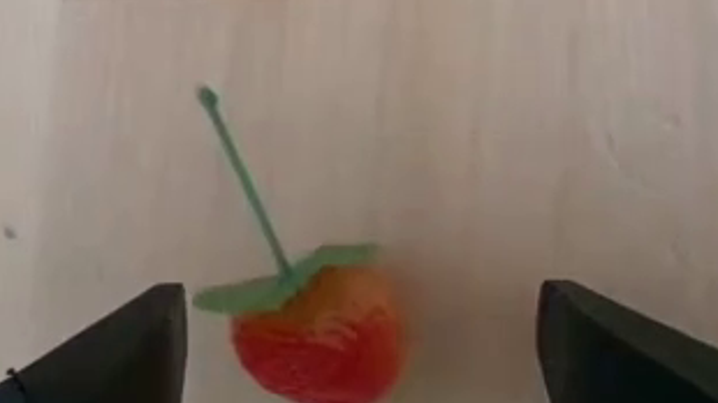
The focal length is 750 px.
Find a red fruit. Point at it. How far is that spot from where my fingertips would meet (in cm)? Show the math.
Where the fingertips would meet: at (358, 311), depth ~ 10.9 cm
Red fruit: at (318, 346), depth ~ 10.8 cm
Forward = object depth - fingertip depth = 10.8 - 10.9 = -0.1 cm
Right of the fingertips ~ -0.6 cm
Down from the fingertips ~ 0.5 cm
Total distance = sqrt(forward**2 + right**2 + down**2) = sqrt((-0.1)**2 + (-0.6)**2 + 0.5**2) = 0.8 cm
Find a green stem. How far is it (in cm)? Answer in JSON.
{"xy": [204, 91], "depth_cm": 13.5}
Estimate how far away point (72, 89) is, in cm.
14.5
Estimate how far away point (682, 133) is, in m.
0.109
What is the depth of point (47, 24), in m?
0.148
